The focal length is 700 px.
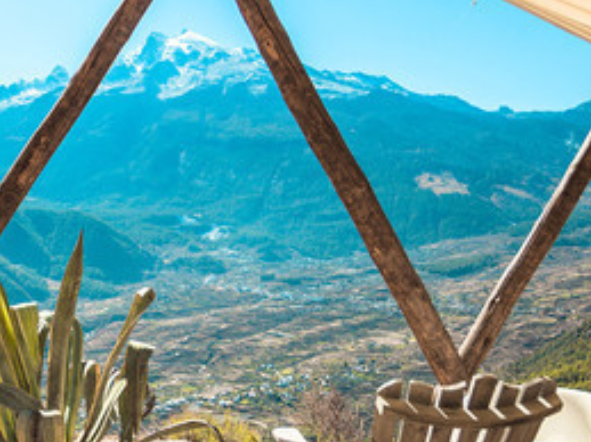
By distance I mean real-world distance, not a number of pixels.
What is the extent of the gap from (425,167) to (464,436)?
59.3m

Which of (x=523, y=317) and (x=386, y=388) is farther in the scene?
(x=523, y=317)

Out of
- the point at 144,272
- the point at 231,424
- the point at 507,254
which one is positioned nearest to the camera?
the point at 231,424

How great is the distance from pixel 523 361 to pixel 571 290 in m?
7.17

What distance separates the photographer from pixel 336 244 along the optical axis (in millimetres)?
52776

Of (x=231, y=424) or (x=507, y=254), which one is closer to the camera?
(x=231, y=424)

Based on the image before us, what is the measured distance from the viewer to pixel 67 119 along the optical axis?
335 centimetres

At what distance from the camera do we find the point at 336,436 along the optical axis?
6224 mm

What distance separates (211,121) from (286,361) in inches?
2302

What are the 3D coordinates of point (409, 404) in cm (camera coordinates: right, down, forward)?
(27, 45, 176)

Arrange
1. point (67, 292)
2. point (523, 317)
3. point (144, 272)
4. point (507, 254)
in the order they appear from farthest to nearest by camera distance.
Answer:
point (144, 272), point (507, 254), point (523, 317), point (67, 292)

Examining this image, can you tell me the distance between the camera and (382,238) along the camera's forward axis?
316cm

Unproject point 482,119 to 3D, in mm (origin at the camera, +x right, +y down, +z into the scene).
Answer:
(18507, -10217, 74675)

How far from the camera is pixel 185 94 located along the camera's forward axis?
260ft

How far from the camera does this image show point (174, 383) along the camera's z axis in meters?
16.1

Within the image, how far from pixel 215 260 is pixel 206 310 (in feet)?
65.0

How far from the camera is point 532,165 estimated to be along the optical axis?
61.7 metres

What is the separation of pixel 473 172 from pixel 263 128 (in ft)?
72.5

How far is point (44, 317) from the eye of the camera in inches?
162

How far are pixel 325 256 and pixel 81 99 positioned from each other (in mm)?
47169

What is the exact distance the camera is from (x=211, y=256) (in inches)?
1919

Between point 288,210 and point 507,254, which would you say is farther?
point 288,210

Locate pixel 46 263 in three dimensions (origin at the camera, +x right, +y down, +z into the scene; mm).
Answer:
(-16005, 2738, 42848)
